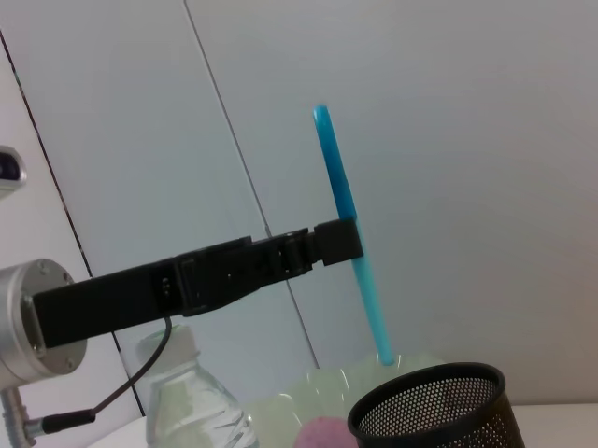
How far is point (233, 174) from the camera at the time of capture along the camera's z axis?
62.0 centimetres

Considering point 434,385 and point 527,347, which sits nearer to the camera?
point 434,385

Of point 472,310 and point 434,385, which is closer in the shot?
point 434,385

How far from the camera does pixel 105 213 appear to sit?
2.632ft

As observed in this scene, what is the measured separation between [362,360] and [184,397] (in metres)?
0.31

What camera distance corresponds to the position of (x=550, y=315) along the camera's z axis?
45.0 centimetres

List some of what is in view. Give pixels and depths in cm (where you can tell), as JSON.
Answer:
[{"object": "holder", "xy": [434, 411], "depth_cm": 32.8}, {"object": "pale green plate", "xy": [374, 374], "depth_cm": 54.6}, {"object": "scissors", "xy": [345, 191]}, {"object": "peach", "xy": [322, 434]}]

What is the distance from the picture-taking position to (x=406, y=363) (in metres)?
0.53

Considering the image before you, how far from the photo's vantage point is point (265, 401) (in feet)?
1.84

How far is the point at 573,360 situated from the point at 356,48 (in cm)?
30.9

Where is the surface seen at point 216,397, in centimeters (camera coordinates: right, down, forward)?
(-4.6, 8.9, 29.5)

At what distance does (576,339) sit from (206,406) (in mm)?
300

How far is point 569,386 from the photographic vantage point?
0.46 metres

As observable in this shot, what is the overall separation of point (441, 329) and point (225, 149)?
0.964ft

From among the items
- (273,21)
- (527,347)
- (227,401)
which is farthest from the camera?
(273,21)

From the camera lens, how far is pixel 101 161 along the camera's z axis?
774 millimetres

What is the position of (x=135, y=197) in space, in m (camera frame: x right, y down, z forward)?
(-0.223, -0.037, 0.746)

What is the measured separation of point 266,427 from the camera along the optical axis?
53.8 cm
